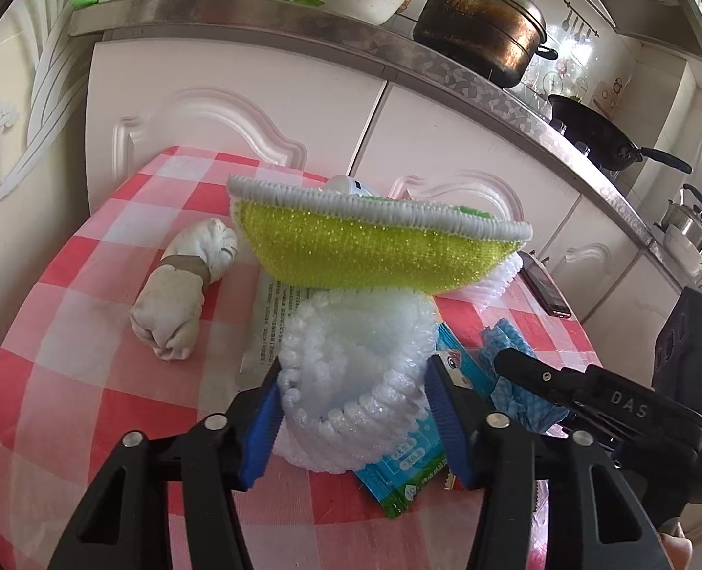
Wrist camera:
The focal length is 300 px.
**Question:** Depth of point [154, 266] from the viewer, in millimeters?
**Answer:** 176 millimeters

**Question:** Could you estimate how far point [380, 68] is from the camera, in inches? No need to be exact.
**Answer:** 11 inches

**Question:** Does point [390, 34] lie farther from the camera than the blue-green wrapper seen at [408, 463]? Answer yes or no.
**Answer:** Yes

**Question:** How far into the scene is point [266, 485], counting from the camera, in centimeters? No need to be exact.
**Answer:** 11 centimeters

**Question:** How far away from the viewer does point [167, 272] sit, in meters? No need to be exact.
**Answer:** 0.14 meters

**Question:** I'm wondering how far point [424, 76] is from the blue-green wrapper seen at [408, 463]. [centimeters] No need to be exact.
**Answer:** 36 centimeters

